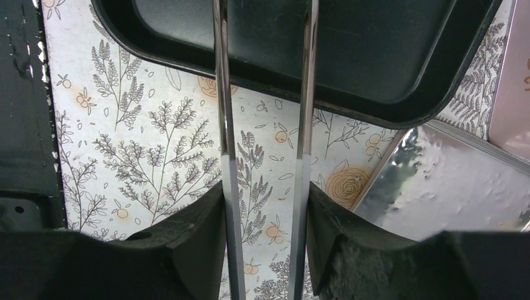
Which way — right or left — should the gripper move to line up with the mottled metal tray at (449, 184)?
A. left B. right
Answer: B.
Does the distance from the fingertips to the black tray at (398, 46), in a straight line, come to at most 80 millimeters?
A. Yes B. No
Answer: B.
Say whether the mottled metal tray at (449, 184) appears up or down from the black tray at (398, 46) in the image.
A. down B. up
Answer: A.
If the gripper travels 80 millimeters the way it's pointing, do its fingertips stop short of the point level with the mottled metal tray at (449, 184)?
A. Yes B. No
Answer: B.
